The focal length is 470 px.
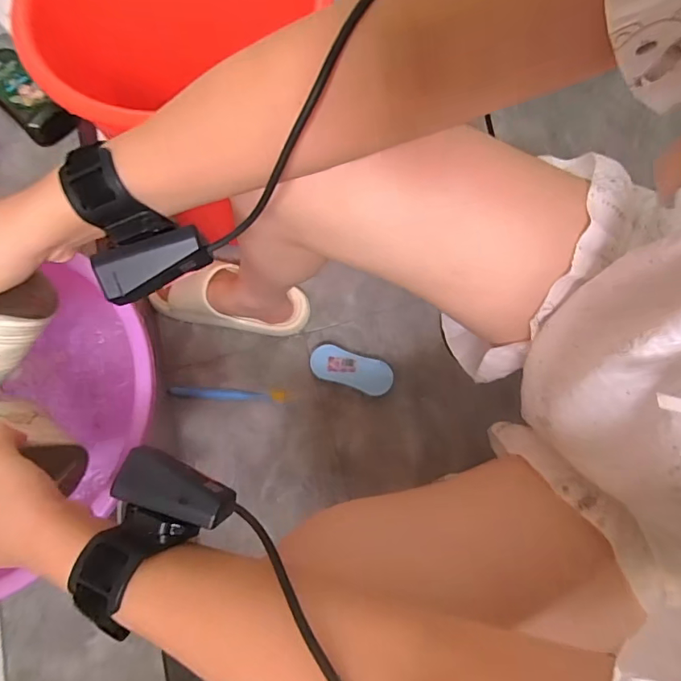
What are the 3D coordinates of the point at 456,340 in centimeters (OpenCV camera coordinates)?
(13.8, 0.0, 56.0)

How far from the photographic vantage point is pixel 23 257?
29.9cm

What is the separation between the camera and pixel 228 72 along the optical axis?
25.3cm

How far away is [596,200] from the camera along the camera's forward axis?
0.371m

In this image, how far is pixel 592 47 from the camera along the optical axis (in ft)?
0.693

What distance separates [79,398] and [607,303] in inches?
20.27

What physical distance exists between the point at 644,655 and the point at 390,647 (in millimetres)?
104

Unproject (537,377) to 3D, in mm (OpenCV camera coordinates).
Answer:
(157, 29, 374)

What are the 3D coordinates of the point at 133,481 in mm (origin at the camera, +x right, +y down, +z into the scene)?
(-126, 86, 285)

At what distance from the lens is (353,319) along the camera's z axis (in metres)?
0.777

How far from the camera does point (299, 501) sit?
68.2 centimetres

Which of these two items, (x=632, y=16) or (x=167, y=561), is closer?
(x=632, y=16)

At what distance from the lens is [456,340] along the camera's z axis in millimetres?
560

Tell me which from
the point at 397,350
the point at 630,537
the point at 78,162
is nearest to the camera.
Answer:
the point at 78,162

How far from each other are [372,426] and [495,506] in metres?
0.390

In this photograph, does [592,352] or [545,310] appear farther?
[545,310]

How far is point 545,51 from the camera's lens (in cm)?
21.6

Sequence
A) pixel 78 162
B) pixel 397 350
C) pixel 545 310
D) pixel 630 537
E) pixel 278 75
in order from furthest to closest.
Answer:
pixel 397 350 > pixel 545 310 > pixel 630 537 > pixel 78 162 > pixel 278 75

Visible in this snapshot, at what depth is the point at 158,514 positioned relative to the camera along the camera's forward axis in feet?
0.912

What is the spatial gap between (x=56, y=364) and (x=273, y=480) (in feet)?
1.079

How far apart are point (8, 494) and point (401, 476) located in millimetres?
520

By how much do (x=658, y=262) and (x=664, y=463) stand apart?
0.370 ft

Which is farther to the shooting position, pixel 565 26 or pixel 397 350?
pixel 397 350
